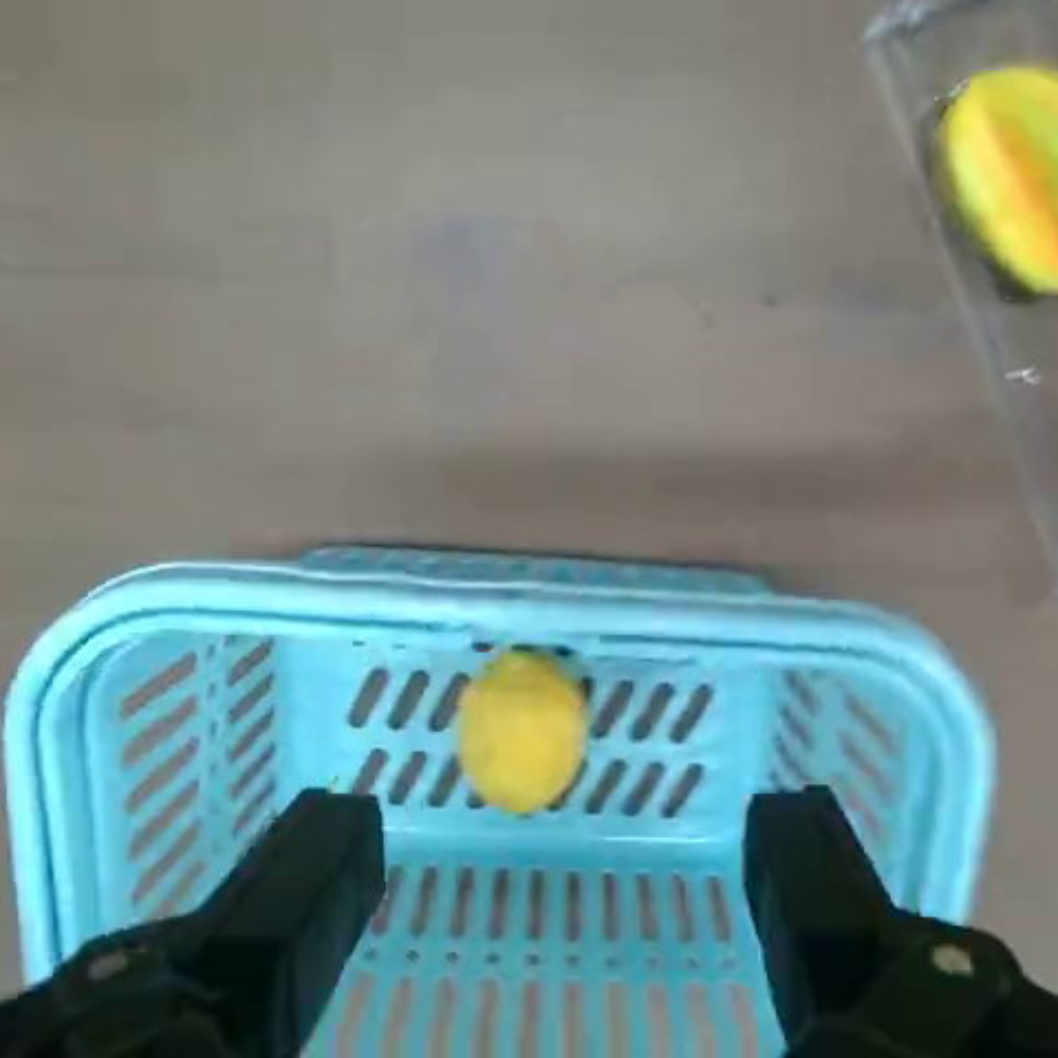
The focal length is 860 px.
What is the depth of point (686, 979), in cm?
40.1
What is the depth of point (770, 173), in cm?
40.9
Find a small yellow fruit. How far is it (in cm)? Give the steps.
Position in the image: (521, 730)
Edges: (455, 730), (587, 730)
Size in pixels = 587 - 455 = 132 px
Actual size ≈ 6.5 cm
Depth = focal length * actual size / size in pixels = 860 * 6.5 / 132 = 42.3 cm
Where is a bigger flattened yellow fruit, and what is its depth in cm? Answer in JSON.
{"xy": [1039, 175], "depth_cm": 35.9}
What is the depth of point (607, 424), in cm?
43.3
